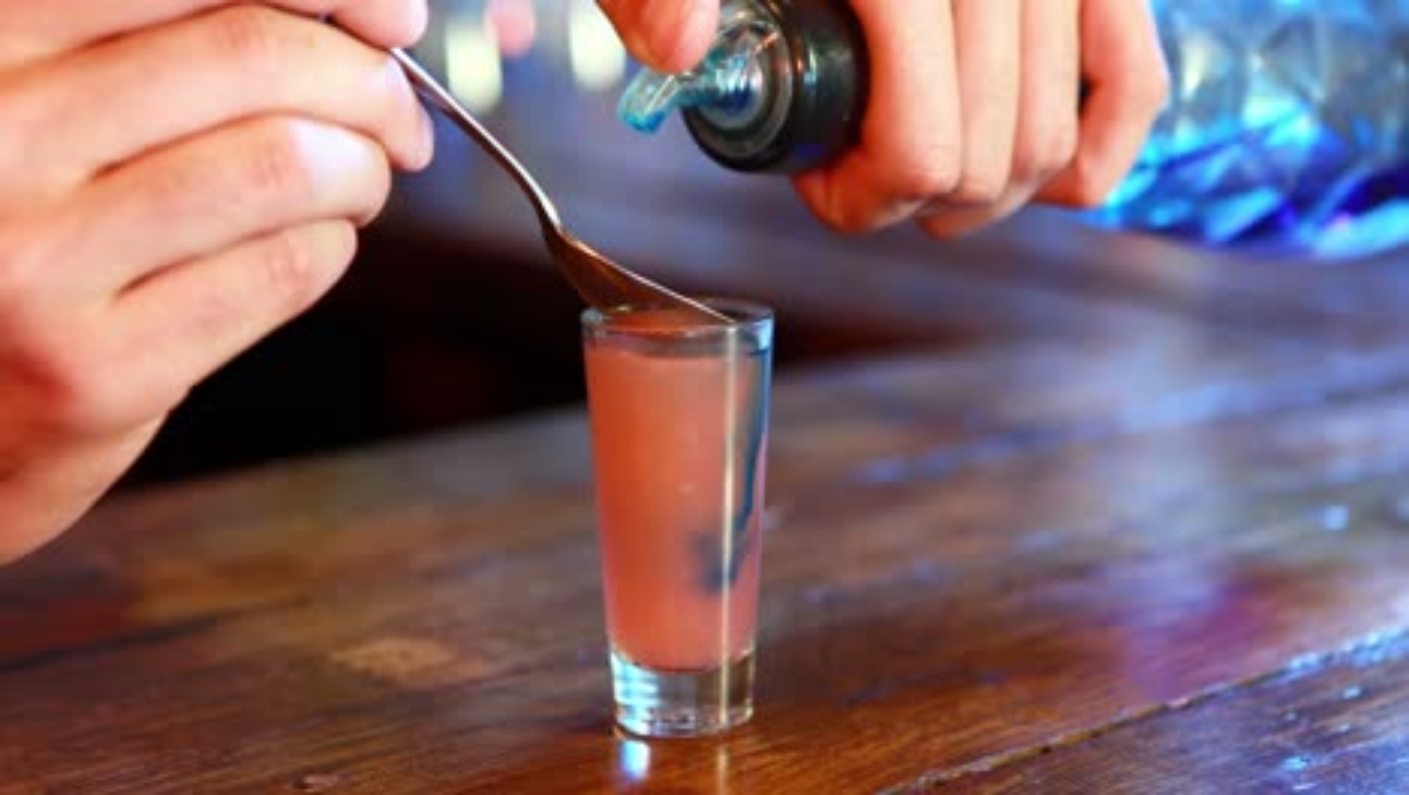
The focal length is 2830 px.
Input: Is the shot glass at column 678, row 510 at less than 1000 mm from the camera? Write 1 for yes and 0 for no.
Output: 1
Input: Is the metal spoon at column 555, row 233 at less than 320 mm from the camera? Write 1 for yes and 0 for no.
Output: 0
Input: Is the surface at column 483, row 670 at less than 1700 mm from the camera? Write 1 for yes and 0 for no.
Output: 1
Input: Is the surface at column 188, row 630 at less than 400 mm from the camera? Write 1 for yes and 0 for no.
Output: 0
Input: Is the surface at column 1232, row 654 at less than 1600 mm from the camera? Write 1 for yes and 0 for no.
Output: 1
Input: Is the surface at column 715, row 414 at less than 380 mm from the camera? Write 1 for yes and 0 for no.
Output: 0
